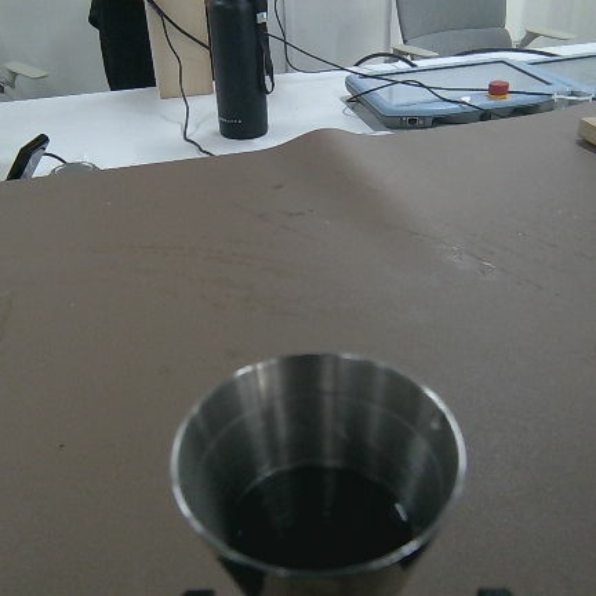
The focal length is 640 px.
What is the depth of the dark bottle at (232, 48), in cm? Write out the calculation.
Real size ≈ 7.6 cm
Edge pixels: (210, 50), (267, 47)
Size in the image = √((267 − 210)² + (50 − 47)²) = 57 px
Distance from the camera = focal length × real size / size in the image = 640 × 7.6 / 57 = 85.3 cm
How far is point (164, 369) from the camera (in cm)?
30.5
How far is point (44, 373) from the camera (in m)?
0.304
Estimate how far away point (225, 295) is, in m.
0.358
